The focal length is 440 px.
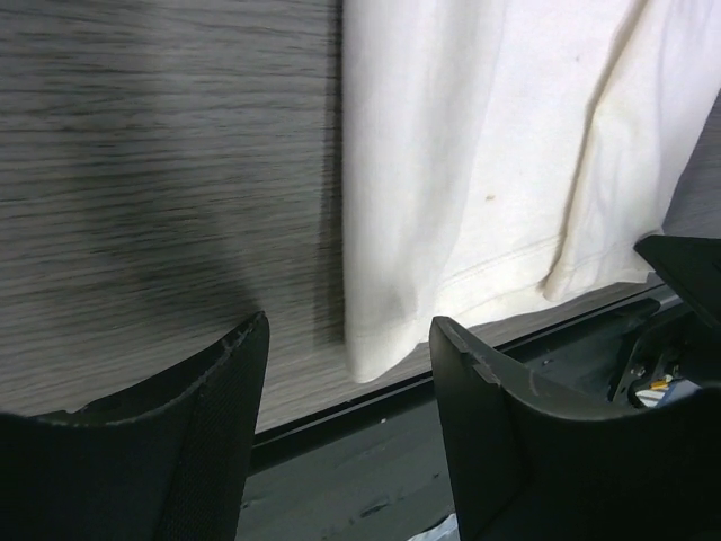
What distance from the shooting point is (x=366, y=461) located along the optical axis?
0.212 meters

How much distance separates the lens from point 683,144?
0.237 metres

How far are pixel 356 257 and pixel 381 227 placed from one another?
0.044 feet

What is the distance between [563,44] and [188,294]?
16.9cm

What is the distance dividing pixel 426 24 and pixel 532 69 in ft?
0.206

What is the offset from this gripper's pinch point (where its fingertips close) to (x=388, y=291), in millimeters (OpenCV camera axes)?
(13, -12, 12)

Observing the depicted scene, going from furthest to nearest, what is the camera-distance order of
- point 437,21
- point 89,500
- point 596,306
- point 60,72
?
point 596,306
point 437,21
point 60,72
point 89,500

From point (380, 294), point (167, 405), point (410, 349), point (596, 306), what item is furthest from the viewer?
point (596, 306)

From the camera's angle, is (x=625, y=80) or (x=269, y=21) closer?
(x=269, y=21)

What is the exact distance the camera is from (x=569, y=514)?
61 millimetres

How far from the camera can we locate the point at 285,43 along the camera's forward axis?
119 mm

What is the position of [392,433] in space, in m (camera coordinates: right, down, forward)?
(0.015, 0.078, 0.214)

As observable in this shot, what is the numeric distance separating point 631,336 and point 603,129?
185mm

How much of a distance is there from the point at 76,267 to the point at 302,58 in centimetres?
8.3

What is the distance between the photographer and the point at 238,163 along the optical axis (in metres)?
0.126

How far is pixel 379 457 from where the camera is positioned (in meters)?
0.216

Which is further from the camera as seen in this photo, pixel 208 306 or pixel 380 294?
pixel 380 294

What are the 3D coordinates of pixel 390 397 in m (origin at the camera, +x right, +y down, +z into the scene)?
(0.014, 0.058, 0.208)

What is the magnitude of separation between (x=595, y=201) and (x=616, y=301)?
0.388ft

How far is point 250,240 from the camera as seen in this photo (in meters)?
0.137

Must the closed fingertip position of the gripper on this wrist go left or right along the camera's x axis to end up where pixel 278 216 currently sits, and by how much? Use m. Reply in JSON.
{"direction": "left", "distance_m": 0.023}

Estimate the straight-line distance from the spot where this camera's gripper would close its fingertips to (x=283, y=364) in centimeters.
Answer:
3.3

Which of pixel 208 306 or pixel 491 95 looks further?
pixel 491 95

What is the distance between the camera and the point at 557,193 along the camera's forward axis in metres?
0.207

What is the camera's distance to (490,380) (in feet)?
0.294

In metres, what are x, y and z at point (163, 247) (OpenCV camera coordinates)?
(-0.056, -0.007, 0.124)

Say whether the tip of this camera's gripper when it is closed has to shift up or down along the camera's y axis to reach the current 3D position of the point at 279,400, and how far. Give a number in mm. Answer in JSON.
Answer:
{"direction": "down", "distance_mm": 31}
